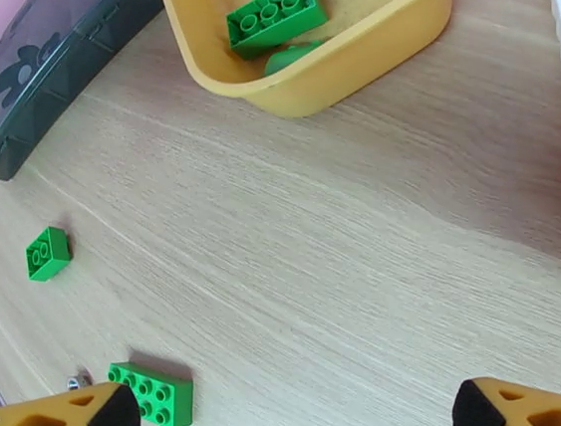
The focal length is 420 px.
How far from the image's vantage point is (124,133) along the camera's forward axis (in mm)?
328

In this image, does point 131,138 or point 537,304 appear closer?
point 537,304

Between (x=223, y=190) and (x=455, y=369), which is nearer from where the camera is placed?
(x=455, y=369)

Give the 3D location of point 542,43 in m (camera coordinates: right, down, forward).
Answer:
(0.149, -0.096, 0.187)

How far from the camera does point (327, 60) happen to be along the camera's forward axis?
0.185m

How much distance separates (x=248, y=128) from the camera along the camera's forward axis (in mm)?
268

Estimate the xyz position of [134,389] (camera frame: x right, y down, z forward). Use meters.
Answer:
(-0.098, 0.119, 0.250)

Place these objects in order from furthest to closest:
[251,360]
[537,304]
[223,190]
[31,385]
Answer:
1. [31,385]
2. [223,190]
3. [251,360]
4. [537,304]

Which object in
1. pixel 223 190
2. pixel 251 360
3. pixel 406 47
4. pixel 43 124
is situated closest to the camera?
pixel 406 47

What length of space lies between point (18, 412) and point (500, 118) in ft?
0.764

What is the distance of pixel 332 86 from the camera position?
21.2 cm

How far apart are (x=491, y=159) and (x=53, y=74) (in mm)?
364

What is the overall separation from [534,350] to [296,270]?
13.7 centimetres

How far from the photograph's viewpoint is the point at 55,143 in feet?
1.251

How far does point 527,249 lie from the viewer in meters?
0.179

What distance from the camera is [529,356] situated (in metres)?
0.167

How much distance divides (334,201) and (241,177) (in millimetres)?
64

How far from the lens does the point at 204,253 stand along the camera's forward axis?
266 mm

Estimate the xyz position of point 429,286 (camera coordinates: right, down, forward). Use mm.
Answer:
(74, 37, 199)

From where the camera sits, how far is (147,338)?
0.276 m

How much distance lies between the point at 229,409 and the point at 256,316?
0.209ft

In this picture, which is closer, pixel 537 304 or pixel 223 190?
pixel 537 304

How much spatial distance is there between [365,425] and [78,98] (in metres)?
0.383
